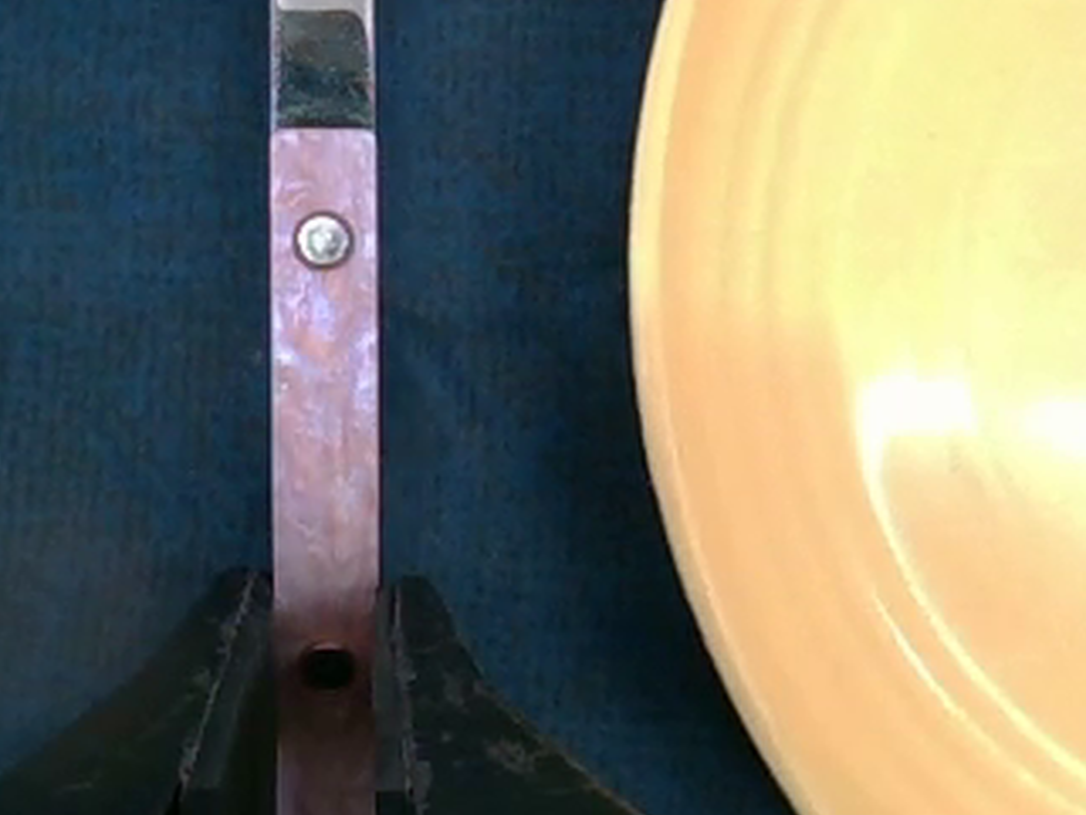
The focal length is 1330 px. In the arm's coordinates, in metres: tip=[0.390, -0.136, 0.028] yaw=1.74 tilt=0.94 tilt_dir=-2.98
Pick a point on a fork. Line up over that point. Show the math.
Fork: at (319, 299)
Spot straight below the gripper: (333, 599)
Error right in the image ≈ -0.002 m
Error up in the image ≈ 0.033 m
Image right, in the arm's axes = (cos(yaw), sin(yaw)) = (cos(1.74), sin(1.74)) = (-0.168, 0.986)
Image up, in the arm's axes = (-sin(yaw), cos(yaw)) = (-0.986, -0.168)
Move = error right × image right + error up × image up = -0.002 × (-0.168, 0.986) + 0.033 × (-0.986, -0.168) = (-0.032, -0.008) m
Target = tip + move = (0.390, -0.136) + (-0.032, -0.008) = (0.358, -0.144) m
Distance to move = √((-0.032)² + (-0.008)²) = 0.033 m
Lined up already (within 0.02 m)? 0.033 ≥ 0.02, so no
